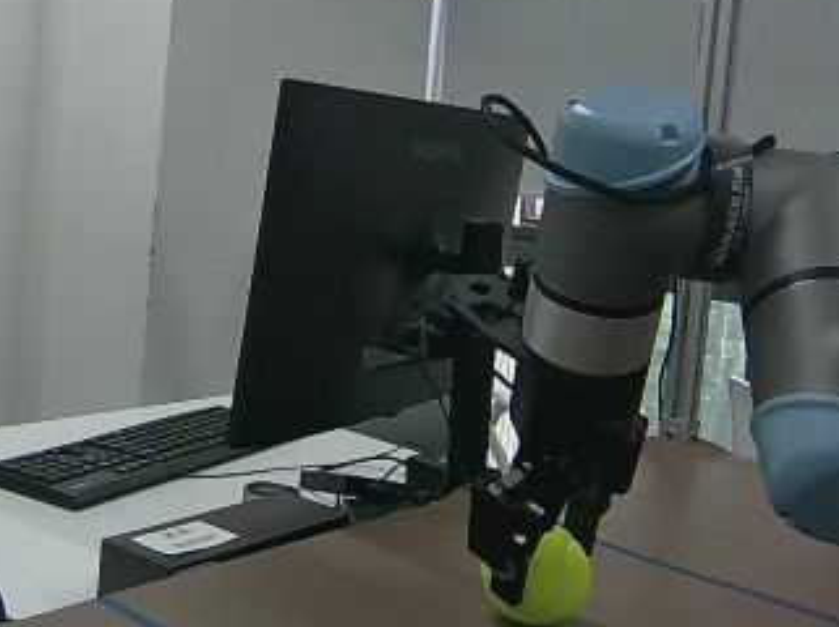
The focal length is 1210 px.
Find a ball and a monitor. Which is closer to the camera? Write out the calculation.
Ball: at (560, 570), depth ≈ 77.0 cm
Monitor: at (380, 178), depth ≈ 111.8 cm
Comparison: 77.0 < 111.8
Answer: ball
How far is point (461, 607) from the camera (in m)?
0.807
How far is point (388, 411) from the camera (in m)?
1.207
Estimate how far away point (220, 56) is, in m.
2.407
